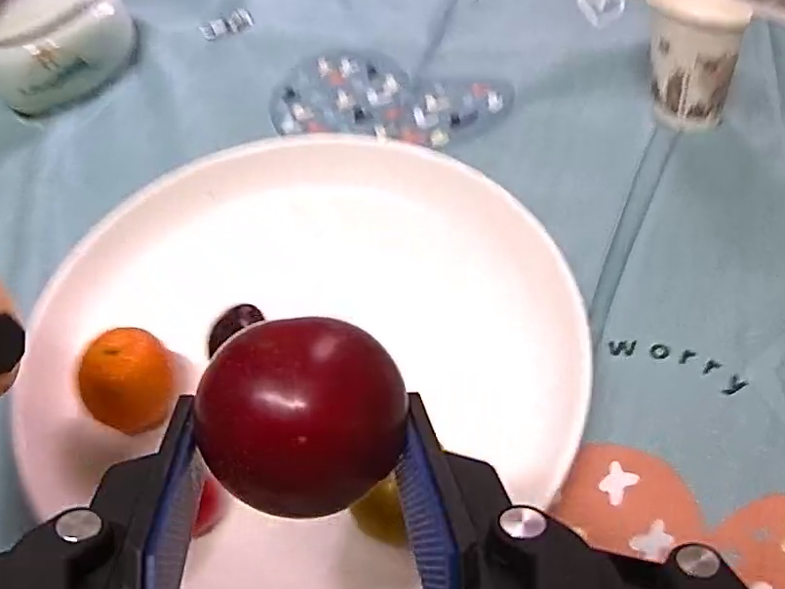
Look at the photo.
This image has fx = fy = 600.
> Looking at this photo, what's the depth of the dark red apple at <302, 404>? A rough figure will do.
10 centimeters.
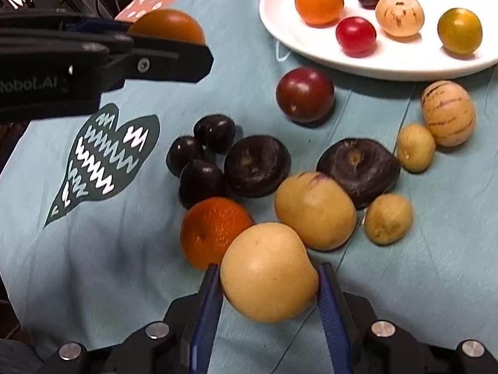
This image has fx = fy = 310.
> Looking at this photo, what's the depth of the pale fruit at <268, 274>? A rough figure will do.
10 centimeters.
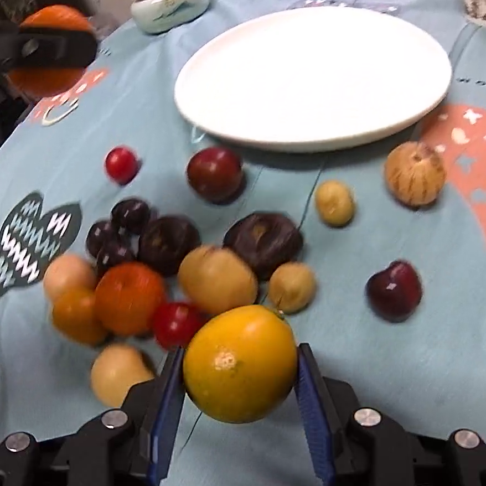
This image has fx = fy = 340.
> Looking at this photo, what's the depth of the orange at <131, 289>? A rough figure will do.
19 centimeters.
